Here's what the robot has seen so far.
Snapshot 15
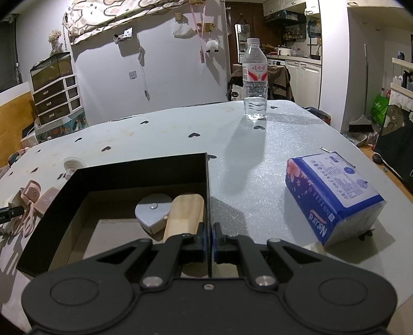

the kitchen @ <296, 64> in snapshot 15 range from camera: 1904 mm
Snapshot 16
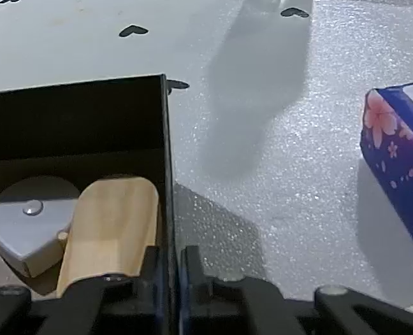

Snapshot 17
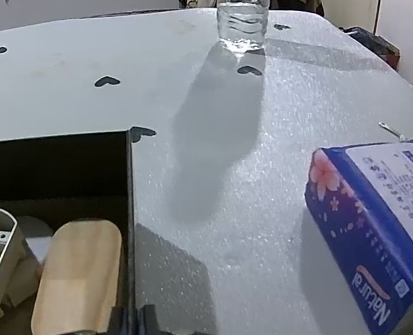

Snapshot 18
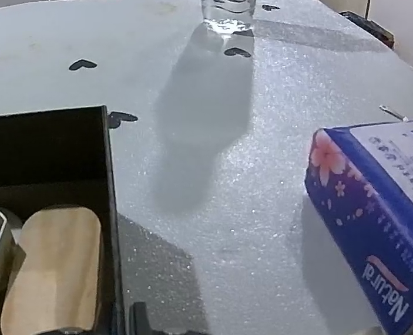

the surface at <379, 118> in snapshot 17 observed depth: 386 mm
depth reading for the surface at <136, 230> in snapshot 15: 221 mm
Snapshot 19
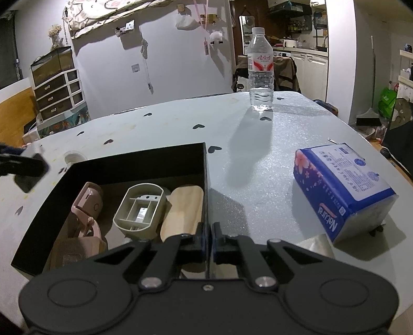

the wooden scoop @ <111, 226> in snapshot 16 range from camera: 205 mm
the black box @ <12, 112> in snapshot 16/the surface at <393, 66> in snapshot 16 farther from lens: the surface at <393, 66> in snapshot 16
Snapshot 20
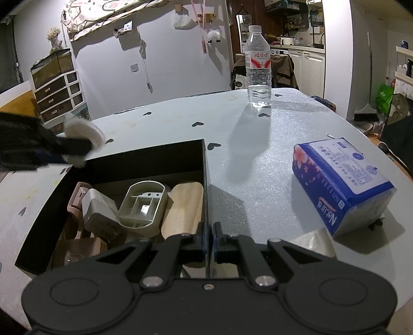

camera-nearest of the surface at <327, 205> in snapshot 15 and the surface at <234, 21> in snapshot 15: the surface at <327, 205> in snapshot 15
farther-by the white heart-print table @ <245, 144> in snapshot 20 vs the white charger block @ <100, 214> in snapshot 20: 156 mm
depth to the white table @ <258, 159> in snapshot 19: 301 mm
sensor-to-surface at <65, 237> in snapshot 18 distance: 189 mm
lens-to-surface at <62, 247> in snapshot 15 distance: 179 mm
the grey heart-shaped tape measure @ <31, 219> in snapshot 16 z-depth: 221 mm
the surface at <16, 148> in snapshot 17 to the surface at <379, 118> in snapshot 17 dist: 332 mm
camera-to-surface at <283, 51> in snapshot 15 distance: 2189 mm
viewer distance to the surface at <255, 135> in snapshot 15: 410 mm
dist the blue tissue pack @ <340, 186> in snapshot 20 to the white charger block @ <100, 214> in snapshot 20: 243 mm
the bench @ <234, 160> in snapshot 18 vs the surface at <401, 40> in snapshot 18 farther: the surface at <401, 40> in snapshot 18
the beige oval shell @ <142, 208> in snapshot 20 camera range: 199 mm
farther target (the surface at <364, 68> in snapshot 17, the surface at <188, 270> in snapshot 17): the surface at <364, 68> in snapshot 17
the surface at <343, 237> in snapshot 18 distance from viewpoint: 225 mm
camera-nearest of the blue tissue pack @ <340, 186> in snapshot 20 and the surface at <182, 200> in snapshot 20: the blue tissue pack @ <340, 186> in snapshot 20
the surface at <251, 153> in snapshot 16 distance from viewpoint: 281 mm
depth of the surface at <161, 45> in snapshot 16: 399 mm
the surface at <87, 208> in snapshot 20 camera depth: 181 mm
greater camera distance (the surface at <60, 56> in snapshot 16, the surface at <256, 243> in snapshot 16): the surface at <60, 56> in snapshot 16
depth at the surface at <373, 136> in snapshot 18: 230 mm
